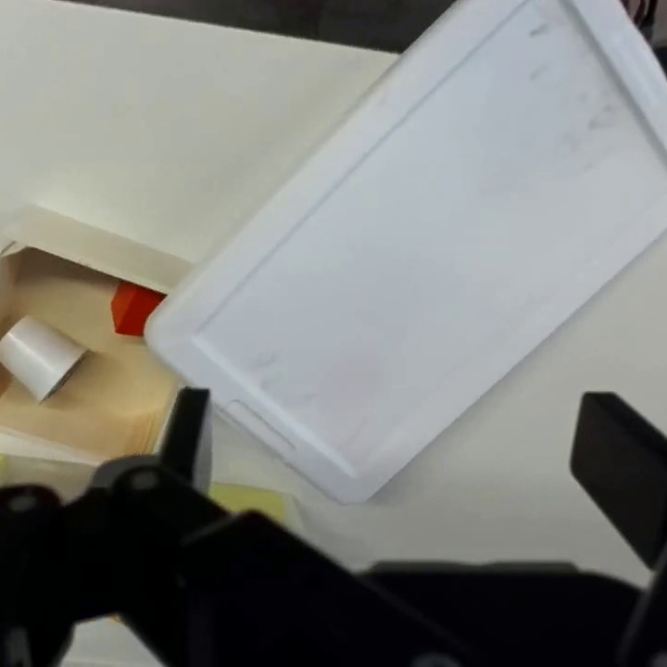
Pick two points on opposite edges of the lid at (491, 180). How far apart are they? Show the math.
Physical size ≈ 32.5 cm
Edge pixels: (235, 419), (642, 41)
Apparent size = √((642 - 235)² + (419 - 41)²) = 555 px
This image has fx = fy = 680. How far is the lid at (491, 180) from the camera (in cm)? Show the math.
Depth = focal length × physical size / apparent size = 680 × 32.5 / 555 = 39.8 cm
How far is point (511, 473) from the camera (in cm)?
52.9
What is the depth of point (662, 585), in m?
0.083
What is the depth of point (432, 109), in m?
0.385
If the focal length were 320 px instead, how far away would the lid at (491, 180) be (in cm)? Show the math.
Depth = focal length × physical size / apparent size = 320 × 32.5 / 555 = 18.7 cm
